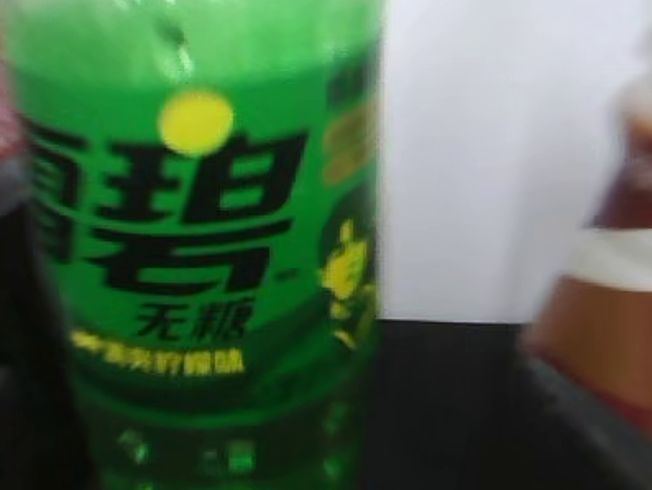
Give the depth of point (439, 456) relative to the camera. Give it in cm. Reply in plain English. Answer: Point (439, 456) has a depth from the camera of 26.8 centimeters.
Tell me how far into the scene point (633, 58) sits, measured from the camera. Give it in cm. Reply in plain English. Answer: The distance from the camera to point (633, 58) comes out to 28.0 centimeters.
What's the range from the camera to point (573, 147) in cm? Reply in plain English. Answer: From the viewpoint of this photo, point (573, 147) is 29.8 centimeters away.
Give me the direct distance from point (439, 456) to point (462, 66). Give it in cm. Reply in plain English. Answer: Straight-line distance, point (439, 456) to point (462, 66): 13.2 centimeters.
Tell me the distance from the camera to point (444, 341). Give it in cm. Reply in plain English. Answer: The range from the camera to point (444, 341) is 32.1 centimeters.
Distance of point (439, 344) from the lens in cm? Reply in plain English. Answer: The camera depth at point (439, 344) is 31.9 centimeters.
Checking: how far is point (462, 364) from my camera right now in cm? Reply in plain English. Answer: Point (462, 364) sits 30.8 centimeters from the camera.
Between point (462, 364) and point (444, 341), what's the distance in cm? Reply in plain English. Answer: Straight-line distance, point (462, 364) to point (444, 341): 1.5 centimeters.
